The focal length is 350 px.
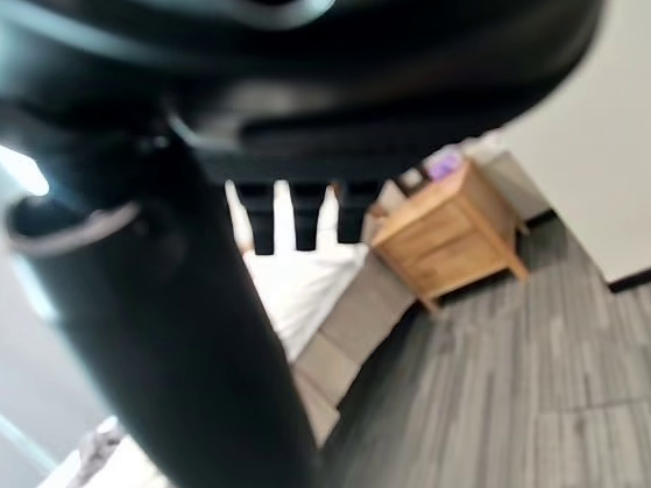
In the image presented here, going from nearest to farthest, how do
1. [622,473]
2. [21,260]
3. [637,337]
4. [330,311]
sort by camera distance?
[21,260], [622,473], [637,337], [330,311]

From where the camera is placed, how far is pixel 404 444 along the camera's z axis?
109.5 centimetres

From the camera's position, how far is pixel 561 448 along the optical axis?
2.525ft

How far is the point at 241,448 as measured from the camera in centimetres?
7.7

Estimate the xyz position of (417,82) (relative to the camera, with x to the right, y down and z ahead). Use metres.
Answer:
(0.014, -0.025, 0.057)

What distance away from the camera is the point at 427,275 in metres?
1.52

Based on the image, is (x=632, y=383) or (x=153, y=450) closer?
(x=153, y=450)

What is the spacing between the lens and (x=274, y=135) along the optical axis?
2.48 inches

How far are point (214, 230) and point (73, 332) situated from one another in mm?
32

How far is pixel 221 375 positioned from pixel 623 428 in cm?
95.8

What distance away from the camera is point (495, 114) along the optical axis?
6.5cm

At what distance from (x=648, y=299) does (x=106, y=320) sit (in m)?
1.22

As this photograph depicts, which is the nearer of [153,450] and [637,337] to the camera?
[153,450]

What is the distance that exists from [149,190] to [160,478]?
907 mm

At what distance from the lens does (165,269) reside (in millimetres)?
64

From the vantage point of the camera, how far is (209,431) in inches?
2.87

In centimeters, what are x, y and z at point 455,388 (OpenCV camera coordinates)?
(41.5, 46.5, 113.9)

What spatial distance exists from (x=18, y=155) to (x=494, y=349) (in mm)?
1306

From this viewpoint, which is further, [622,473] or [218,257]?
[622,473]

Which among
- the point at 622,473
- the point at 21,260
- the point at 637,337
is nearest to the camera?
the point at 21,260

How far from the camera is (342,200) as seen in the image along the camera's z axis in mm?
107

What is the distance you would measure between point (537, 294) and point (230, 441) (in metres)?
1.38

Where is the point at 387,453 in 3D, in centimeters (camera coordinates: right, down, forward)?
(19.4, 67.2, 111.3)
